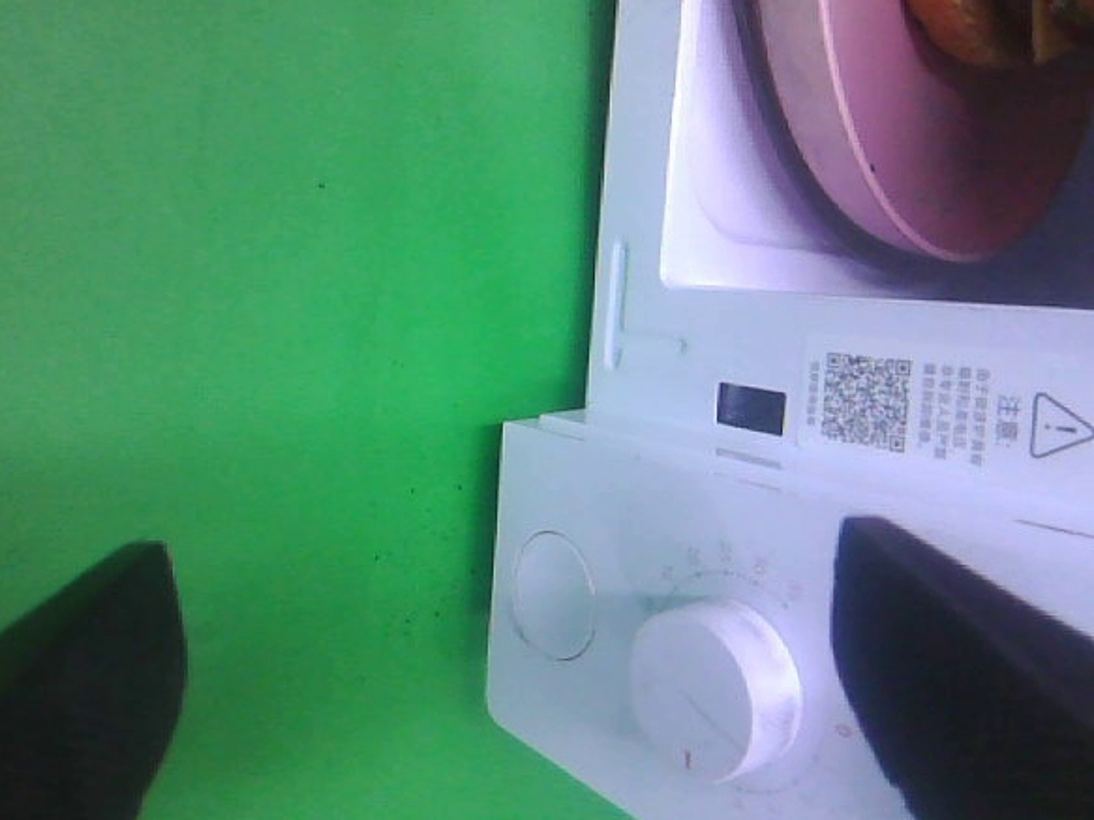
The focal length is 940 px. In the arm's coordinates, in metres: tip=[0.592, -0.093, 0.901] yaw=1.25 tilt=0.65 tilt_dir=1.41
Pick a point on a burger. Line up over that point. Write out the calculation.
Burger: at (991, 2)
Spot straight below the gripper: (131, 350)
Offset right in the image ≈ 0.263 m
Offset up in the image ≈ 0.091 m
Image right, in the arm's axes = (cos(yaw), sin(yaw)) = (cos(1.25), sin(1.25)) = (0.315, 0.949)
Image up, in the arm's axes = (-sin(yaw), cos(yaw)) = (-0.949, 0.315)
Move = offset right × image right + offset up × image up = 0.263 × (0.315, 0.949) + 0.091 × (-0.949, 0.315) = (-0.004, 0.278) m
New position = tip + move = (0.592, -0.093) + (-0.004, 0.278) = (0.588, 0.185) m
Distance to move = √((-0.004)² + 0.278²) = 0.278 m
Lined up already (within 0.02 m)? 0.278 ≥ 0.02, so no
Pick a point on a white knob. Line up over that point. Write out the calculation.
White knob: at (715, 683)
Spot straight below the gripper: (131, 350)
Offset right in the image ≈ 0.082 m
Offset up in the image ≈ -0.061 m
Image right, in the arm's axes = (cos(yaw), sin(yaw)) = (cos(1.25), sin(1.25)) = (0.315, 0.949)
Image up, in the arm's axes = (-sin(yaw), cos(yaw)) = (-0.949, 0.315)
Move = offset right × image right + offset up × image up = 0.082 × (0.315, 0.949) + (-0.061) × (-0.949, 0.315) = (0.084, 0.059) m
New position = tip + move = (0.592, -0.093) + (0.084, 0.059) = (0.676, -0.034) m
Distance to move = √(0.084² + 0.059²) = 0.103 m
Lined up already (within 0.02 m)? 0.103 ≥ 0.02, so no
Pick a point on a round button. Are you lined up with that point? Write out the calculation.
Round button: at (552, 595)
Spot straight below the gripper: (131, 350)
Offset right in the image ≈ 0.096 m
Offset up in the image ≈ -0.078 m
Image right, in the arm's axes = (cos(yaw), sin(yaw)) = (cos(1.25), sin(1.25)) = (0.315, 0.949)
Image up, in the arm's axes = (-sin(yaw), cos(yaw)) = (-0.949, 0.315)
Move = offset right × image right + offset up × image up = 0.096 × (0.315, 0.949) + (-0.078) × (-0.949, 0.315) = (0.104, 0.067) m
New position = tip + move = (0.592, -0.093) + (0.104, 0.067) = (0.696, -0.026) m
Distance to move = √(0.104² + 0.067²) = 0.124 m
Lined up (within 0.02 m)? 0.124 ≥ 0.02, so no
